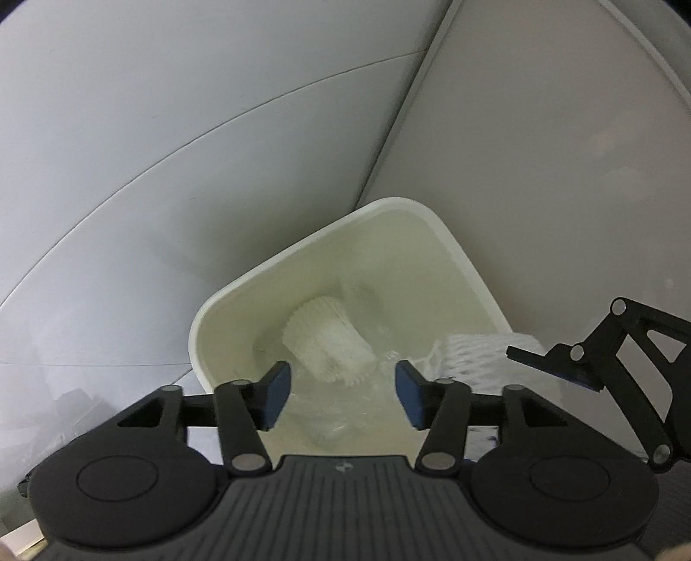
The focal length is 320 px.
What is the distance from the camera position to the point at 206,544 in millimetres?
37

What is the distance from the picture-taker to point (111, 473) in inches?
1.84

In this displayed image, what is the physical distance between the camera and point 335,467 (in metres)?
0.061

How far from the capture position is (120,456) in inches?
2.08

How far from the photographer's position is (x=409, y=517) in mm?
47

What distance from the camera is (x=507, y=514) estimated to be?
0.044 m

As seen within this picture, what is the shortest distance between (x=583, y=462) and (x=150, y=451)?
103mm

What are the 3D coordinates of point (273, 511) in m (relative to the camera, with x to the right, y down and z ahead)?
(-0.013, 0.041, 0.047)

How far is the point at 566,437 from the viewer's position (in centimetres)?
6.1

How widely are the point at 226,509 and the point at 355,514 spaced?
0.079 ft

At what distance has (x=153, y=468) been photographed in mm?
52

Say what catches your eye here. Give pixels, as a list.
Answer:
- white foam net sleeve (328,341)
- cream plastic bin (225,302)

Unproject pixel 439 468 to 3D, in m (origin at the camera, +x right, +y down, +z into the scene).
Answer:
(0.021, 0.039, 0.059)
